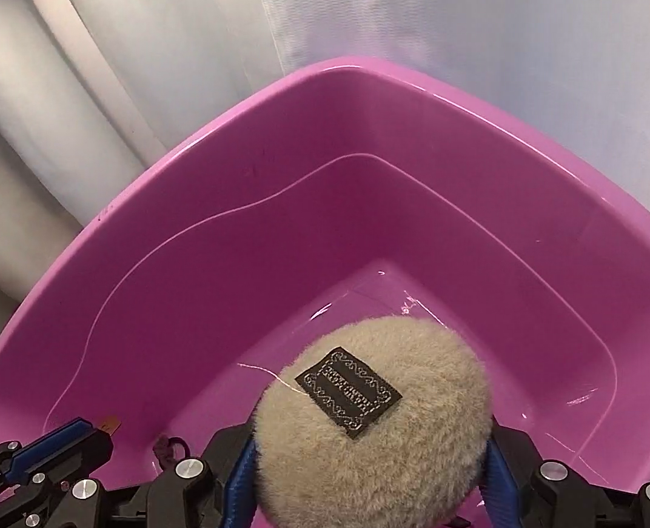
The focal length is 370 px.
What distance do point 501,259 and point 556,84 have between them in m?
0.104

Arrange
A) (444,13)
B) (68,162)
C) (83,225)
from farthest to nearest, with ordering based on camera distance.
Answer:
(83,225)
(68,162)
(444,13)

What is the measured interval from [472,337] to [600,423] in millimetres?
148

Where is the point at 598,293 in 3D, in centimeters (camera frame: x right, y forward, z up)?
(11.4, 12.6, -0.9)

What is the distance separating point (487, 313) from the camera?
22.7 centimetres

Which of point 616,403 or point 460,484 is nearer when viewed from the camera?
point 460,484

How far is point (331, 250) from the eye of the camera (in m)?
0.296

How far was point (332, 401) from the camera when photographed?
0.281 ft

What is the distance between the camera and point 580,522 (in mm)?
46

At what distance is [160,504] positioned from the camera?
2.38 inches

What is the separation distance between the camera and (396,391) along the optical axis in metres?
0.083

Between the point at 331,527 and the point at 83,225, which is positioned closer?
the point at 331,527

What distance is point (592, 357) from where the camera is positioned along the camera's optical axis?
0.470 ft

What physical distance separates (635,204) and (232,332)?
0.907 ft

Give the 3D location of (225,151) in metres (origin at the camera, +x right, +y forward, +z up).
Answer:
(-0.056, 0.198, 0.064)

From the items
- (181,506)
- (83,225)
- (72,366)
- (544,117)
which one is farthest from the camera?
(83,225)

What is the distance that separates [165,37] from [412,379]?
39.2cm

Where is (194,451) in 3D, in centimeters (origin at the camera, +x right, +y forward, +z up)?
(-12.1, 28.7, -16.0)

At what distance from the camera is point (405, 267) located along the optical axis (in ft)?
0.991

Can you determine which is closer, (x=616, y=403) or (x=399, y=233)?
(x=616, y=403)

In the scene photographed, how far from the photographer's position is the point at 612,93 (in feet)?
0.415

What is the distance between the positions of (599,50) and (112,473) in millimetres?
440

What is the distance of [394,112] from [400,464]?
0.558 feet
